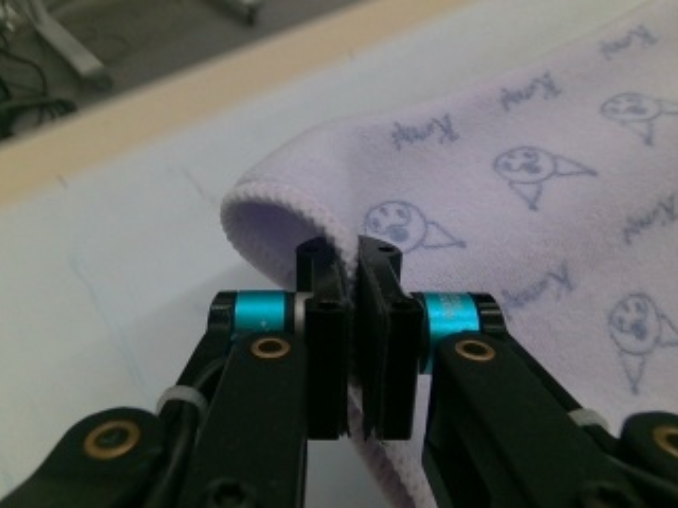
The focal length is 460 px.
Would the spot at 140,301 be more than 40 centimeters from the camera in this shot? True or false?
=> false
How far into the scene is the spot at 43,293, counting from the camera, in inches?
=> It's about 7.6 inches away.
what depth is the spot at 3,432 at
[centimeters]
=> Roughly 15.9 centimeters.
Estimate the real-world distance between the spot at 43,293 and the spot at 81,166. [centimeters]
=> About 8.1 centimeters.
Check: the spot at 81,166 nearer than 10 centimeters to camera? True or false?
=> false
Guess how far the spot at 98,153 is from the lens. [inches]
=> Close to 9.7 inches.
